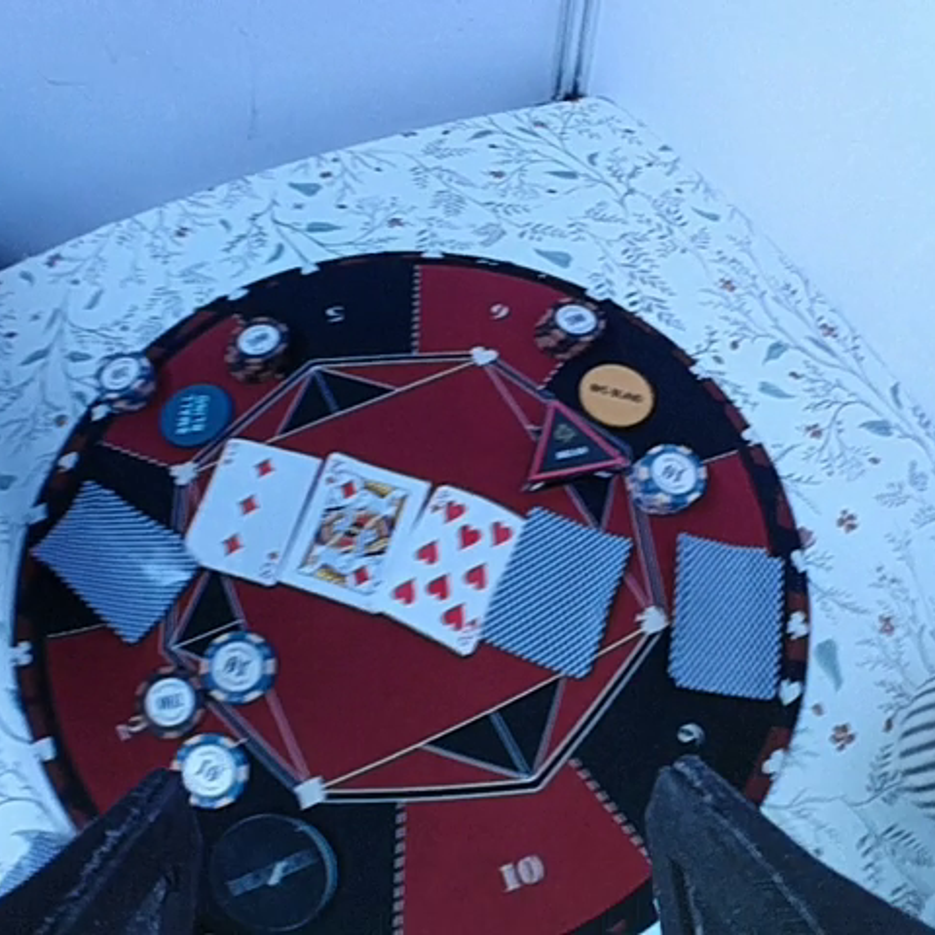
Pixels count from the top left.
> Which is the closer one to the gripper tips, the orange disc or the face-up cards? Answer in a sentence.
The face-up cards sits closer.
